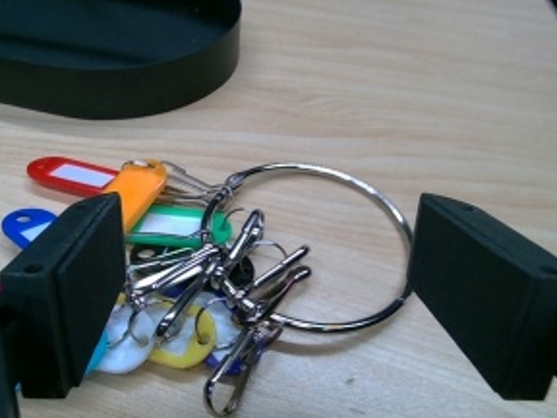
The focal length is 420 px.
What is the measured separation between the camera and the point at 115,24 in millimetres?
287

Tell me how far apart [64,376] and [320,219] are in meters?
0.129

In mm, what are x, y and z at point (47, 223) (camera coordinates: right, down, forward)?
(-92, 6, 158)

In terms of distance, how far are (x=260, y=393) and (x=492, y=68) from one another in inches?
10.52

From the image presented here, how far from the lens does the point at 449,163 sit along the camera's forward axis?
22.0cm

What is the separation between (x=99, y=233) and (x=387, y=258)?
121 mm

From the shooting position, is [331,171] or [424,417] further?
[331,171]

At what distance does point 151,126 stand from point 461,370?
0.173 meters

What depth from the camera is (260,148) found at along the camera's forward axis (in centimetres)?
21.2

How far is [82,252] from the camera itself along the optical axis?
2.92 inches

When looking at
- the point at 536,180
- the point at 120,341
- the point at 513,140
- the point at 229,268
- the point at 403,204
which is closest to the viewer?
the point at 120,341

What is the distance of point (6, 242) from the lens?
0.509ft

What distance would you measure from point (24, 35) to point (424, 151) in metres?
0.265

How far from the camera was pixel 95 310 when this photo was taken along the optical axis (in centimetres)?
8.1

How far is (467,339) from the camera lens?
0.276 ft

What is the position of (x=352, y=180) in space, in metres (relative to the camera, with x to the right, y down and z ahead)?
(0.034, -0.013, 0.200)

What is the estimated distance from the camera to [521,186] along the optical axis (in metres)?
0.213

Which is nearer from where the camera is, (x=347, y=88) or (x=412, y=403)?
(x=412, y=403)

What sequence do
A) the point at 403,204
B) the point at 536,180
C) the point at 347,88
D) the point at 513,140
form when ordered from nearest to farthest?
the point at 403,204
the point at 536,180
the point at 513,140
the point at 347,88

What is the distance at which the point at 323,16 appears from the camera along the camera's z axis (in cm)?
32.9

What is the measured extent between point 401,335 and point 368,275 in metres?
0.025

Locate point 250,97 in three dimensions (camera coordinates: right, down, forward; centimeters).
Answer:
(-1.7, -6.4, 24.2)
